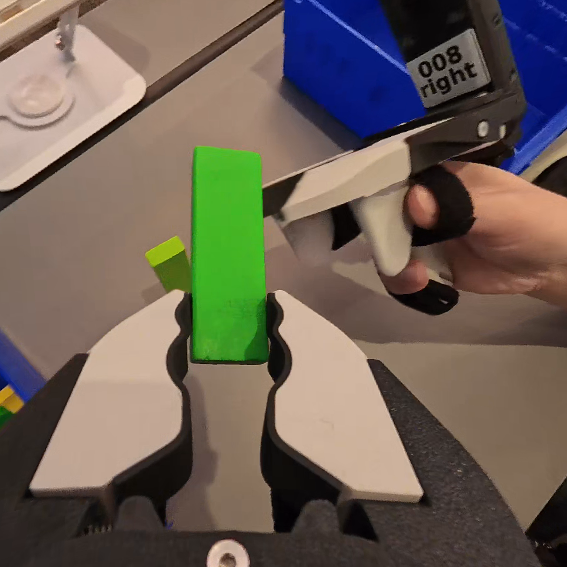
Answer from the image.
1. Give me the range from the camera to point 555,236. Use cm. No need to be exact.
21 centimetres
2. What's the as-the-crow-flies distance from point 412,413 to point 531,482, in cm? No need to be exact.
35 centimetres
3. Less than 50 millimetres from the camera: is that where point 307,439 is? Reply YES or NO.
NO
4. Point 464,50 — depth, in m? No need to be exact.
0.22 metres
